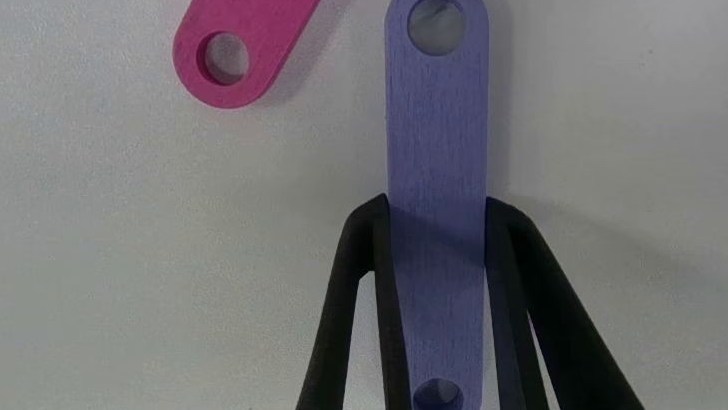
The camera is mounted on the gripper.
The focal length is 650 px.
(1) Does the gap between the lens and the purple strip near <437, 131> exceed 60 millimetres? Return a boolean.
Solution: True
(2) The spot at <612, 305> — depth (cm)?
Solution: 12.4
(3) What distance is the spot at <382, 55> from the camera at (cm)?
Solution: 11.6
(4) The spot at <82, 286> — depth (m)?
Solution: 0.128
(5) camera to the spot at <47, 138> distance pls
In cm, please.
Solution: 12.2
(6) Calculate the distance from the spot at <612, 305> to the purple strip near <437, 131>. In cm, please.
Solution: 5.1
